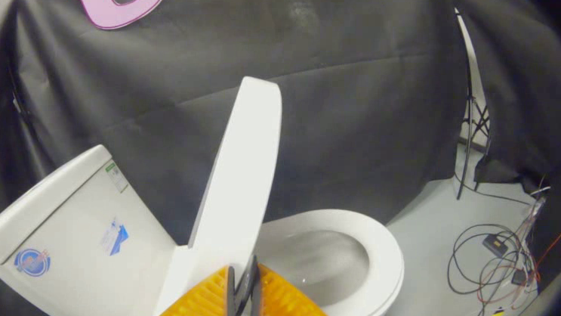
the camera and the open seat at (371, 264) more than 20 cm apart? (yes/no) Yes.
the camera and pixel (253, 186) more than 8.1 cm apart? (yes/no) Yes.
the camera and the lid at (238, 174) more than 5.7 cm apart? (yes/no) Yes.
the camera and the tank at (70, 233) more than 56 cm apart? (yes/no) No.
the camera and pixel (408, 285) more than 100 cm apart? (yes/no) No.
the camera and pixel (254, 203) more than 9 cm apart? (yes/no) Yes.
